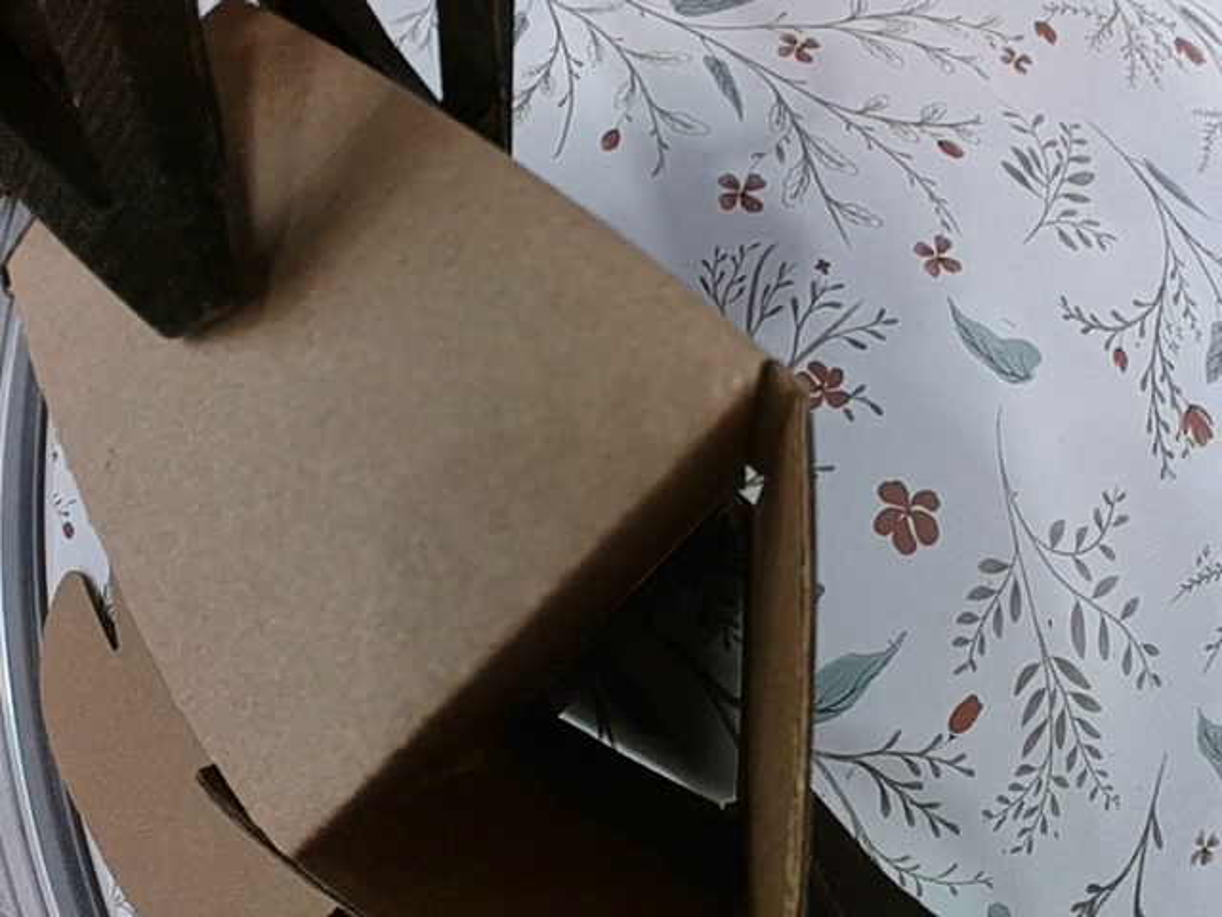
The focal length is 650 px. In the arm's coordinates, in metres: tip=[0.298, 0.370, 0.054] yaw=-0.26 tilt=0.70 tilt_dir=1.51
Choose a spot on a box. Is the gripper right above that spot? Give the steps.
Box: at (375, 497)
Spot straight below the gripper: (654, 740)
Offset right in the image ~ -0.010 m
Offset up in the image ~ 0.037 m
Image right, in the arm's axes = (cos(yaw), sin(yaw)) = (cos(-0.26), sin(-0.26)) = (0.966, -0.257)
Image up, in the arm's axes = (-sin(yaw), cos(yaw)) = (0.257, 0.966)
Move = offset right * image right + offset up * image up = -0.010 * (0.966, -0.257) + 0.037 * (0.257, 0.966) = (0.000, 0.038) m
New position = tip + move = (0.298, 0.370) + (0.000, 0.038) = (0.298, 0.408) m
Distance to move = sqrt(0.000**2 + 0.038**2) = 0.038 m
Lined up (within 0.02 m)? 0.038 >= 0.02, so no
